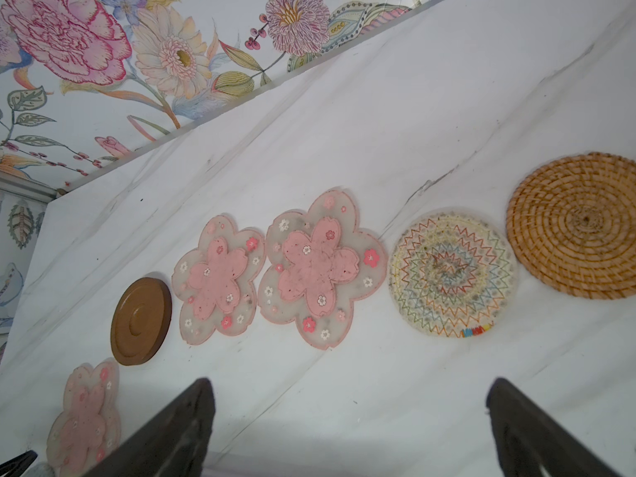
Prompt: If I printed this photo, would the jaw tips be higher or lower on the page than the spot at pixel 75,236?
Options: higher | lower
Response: lower

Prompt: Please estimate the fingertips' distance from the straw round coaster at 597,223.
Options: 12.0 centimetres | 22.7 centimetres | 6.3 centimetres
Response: 22.7 centimetres

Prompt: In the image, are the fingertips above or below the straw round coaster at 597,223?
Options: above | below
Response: below

